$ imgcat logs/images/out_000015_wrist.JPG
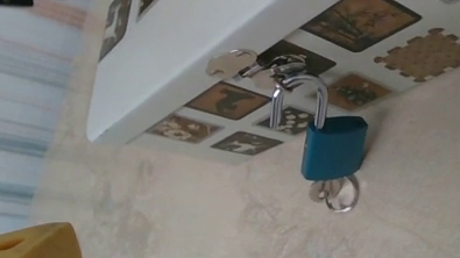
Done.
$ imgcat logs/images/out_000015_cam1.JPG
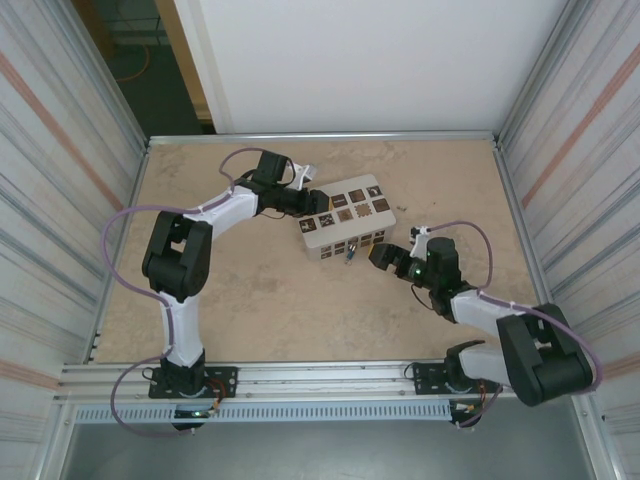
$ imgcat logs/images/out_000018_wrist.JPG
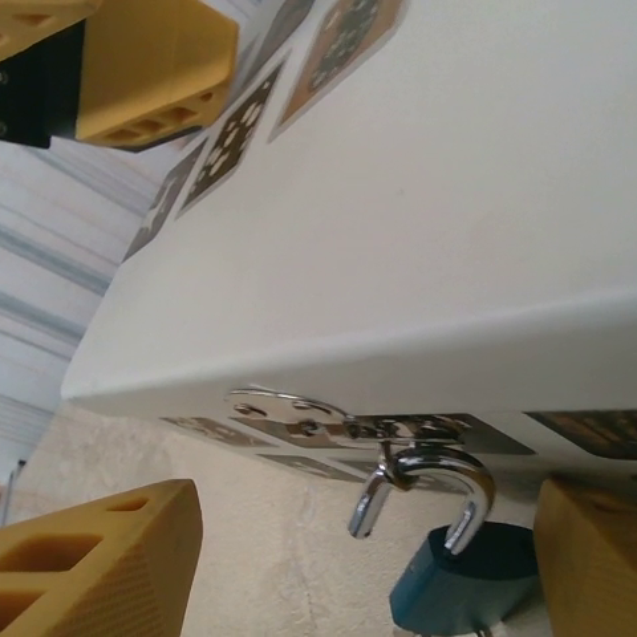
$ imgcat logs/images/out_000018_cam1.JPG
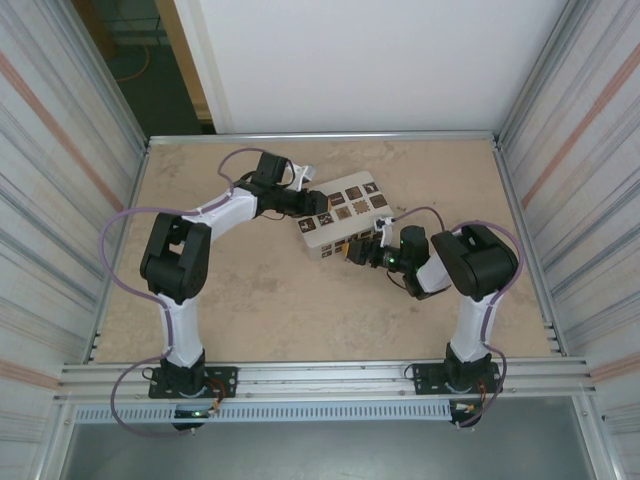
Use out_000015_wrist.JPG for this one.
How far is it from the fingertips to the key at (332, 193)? 11.2cm
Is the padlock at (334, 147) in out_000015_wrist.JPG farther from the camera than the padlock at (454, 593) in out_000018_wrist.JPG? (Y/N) Y
